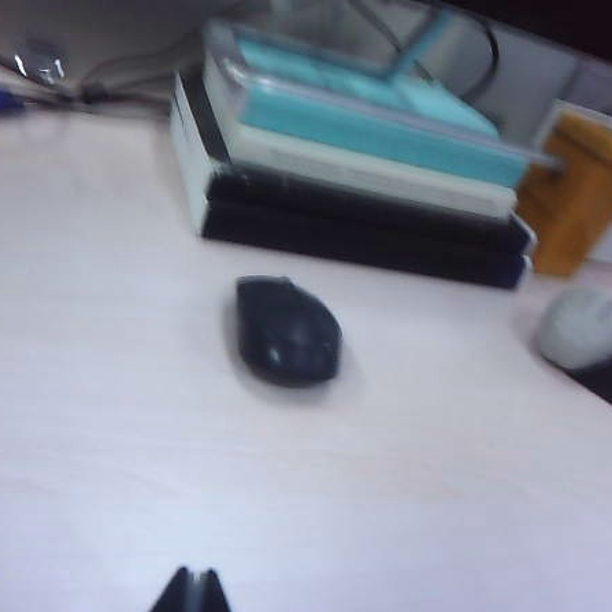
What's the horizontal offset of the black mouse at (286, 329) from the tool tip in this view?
right: 0.023 metres
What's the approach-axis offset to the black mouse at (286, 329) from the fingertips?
0.233 metres
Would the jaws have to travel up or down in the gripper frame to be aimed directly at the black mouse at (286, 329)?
down
